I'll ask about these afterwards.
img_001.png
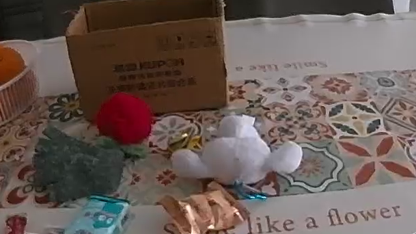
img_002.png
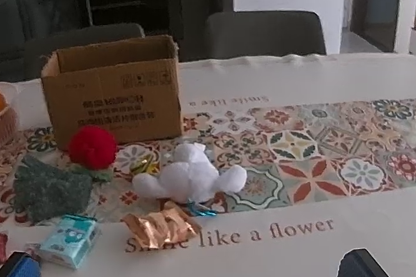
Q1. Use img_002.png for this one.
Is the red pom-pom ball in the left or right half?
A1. left

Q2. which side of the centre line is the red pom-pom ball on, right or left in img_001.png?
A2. left

